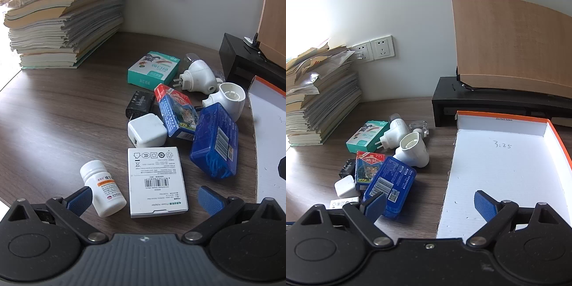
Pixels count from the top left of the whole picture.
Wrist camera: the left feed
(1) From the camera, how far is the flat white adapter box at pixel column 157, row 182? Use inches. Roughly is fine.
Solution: 6 in
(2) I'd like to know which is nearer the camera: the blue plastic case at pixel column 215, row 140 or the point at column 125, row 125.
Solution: the blue plastic case at pixel column 215, row 140
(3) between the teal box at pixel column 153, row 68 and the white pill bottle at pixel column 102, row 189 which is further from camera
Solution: the teal box
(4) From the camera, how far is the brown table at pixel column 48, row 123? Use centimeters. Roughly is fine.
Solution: 24 cm
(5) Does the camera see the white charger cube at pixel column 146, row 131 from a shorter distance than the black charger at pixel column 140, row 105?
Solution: yes
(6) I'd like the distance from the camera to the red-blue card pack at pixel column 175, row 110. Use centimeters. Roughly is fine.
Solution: 21 cm
